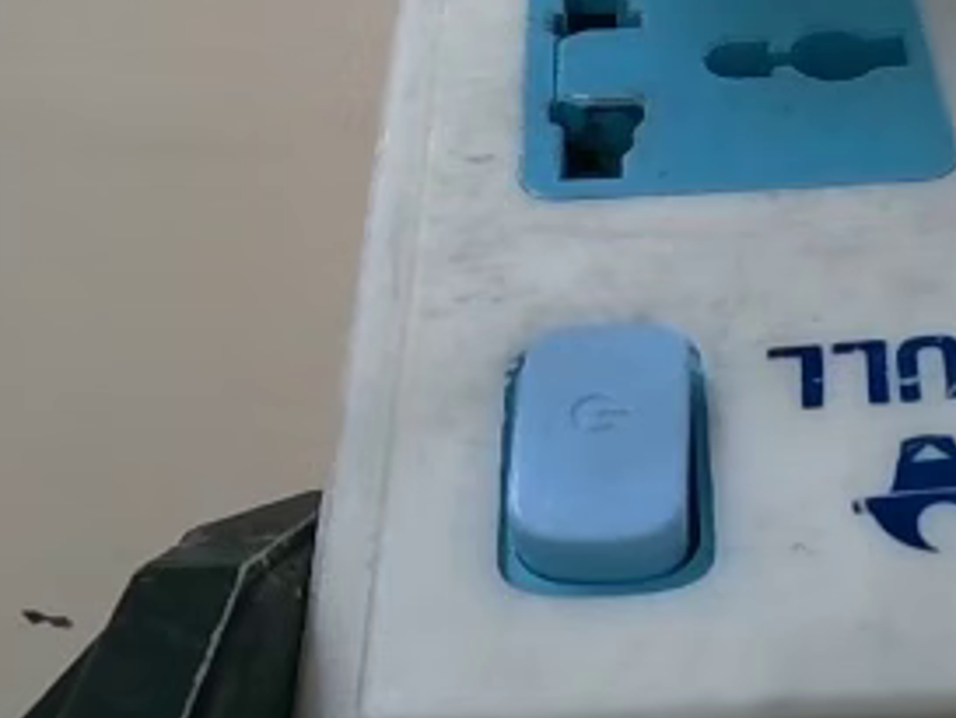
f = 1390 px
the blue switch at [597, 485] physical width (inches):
0.4
